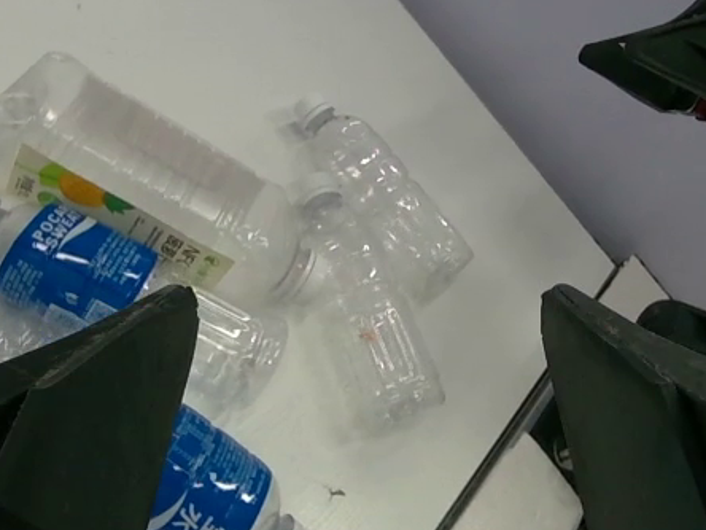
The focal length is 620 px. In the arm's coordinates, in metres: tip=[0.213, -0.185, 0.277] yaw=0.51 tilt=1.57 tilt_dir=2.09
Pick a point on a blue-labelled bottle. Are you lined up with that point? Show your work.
Blue-labelled bottle: at (205, 505)
Spot straight below the gripper: (82, 523)
Offset right in the image ≈ 0.046 m
Offset up in the image ≈ 0.005 m
Image right, in the arm's axes = (cos(yaw), sin(yaw)) = (cos(0.51), sin(0.51)) = (0.873, 0.488)
Image up, in the arm's axes = (-sin(yaw), cos(yaw)) = (-0.488, 0.873)
Move = offset right * image right + offset up * image up = 0.046 * (0.873, 0.488) + 0.005 * (-0.488, 0.873) = (0.038, 0.027) m
New position = tip + move = (0.213, -0.185) + (0.038, 0.027) = (0.251, -0.158) m
Length of the move = sqrt(0.038^2 + 0.027^2) = 0.047 m
Lined up (within 0.02 m)? 0.047 >= 0.02, so no
